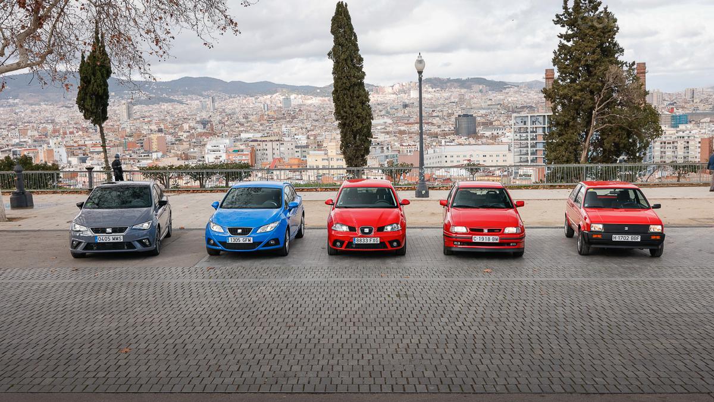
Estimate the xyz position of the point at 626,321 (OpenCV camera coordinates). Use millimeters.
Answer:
(3576, 1601, 7867)

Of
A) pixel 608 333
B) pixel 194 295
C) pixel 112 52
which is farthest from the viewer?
pixel 112 52

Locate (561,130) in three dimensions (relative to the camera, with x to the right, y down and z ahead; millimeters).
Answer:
(11976, -4137, 34688)

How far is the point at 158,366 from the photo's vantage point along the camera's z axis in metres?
6.32

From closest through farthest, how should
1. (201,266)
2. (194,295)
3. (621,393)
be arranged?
1. (621,393)
2. (194,295)
3. (201,266)

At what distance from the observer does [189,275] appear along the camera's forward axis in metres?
11.1

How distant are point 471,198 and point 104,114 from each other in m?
21.5

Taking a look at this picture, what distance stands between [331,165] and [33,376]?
28371mm

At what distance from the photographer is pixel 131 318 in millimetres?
8250

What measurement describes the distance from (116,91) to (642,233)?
46.3m

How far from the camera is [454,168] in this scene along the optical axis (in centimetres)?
2694

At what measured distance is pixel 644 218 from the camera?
40.0ft

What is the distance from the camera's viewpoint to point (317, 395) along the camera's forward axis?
557 cm

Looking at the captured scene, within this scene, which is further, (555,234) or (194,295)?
(555,234)

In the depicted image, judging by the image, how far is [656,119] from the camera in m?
36.1

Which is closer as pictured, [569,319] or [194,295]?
[569,319]

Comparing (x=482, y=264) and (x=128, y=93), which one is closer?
(x=482, y=264)

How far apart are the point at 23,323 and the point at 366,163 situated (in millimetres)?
25046

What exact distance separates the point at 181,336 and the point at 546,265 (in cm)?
734

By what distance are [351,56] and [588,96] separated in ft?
45.0

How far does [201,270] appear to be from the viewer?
11.6m

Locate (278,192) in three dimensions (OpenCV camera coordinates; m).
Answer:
(-1.84, -0.21, 13.89)

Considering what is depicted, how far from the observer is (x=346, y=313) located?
836cm
